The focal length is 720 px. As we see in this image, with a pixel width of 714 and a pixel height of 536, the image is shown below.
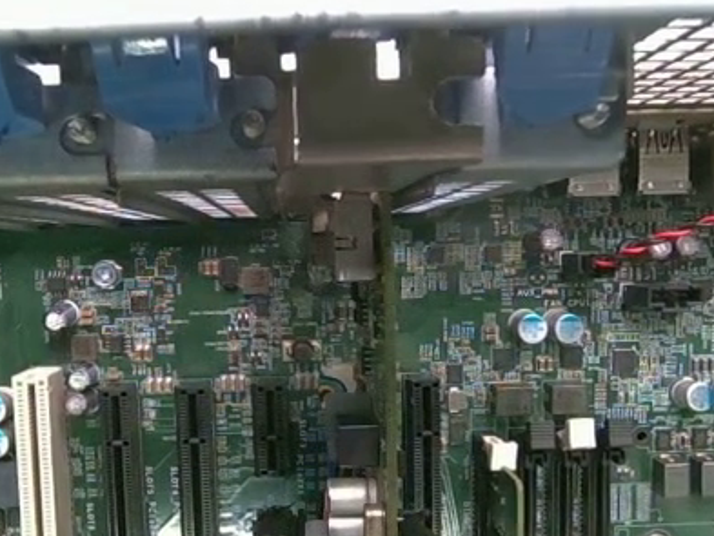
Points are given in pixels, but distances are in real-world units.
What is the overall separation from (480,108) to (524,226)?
11.7 cm

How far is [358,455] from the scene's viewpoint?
12.7cm

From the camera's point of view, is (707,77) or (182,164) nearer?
(182,164)

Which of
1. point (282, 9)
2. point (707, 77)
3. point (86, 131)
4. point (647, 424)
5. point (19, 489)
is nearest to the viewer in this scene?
point (282, 9)

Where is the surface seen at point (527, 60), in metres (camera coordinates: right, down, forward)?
(0.017, -0.021, 0.075)

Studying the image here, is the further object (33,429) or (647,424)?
(647,424)

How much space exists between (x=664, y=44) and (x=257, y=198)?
6.8 cm

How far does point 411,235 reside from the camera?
19.6 centimetres

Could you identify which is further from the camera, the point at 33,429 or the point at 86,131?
the point at 33,429

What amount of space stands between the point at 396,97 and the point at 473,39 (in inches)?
0.43

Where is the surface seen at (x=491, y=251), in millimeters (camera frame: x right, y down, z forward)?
(36, -4, 198)

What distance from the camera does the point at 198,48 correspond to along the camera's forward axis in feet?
0.24

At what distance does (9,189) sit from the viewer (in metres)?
0.09

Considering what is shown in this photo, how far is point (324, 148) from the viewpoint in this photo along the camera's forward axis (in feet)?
0.28

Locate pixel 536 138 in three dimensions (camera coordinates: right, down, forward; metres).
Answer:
(0.021, -0.015, 0.088)

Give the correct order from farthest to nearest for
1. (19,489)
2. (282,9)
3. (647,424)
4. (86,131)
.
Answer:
(647,424), (19,489), (86,131), (282,9)

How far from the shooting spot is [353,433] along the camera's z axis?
0.420 ft

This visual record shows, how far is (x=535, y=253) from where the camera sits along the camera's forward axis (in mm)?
200

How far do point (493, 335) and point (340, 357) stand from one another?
1.65 inches

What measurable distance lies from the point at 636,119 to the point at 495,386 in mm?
76

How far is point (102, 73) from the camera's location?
71 mm

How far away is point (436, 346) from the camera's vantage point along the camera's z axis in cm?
19.7

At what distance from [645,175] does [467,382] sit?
70 mm
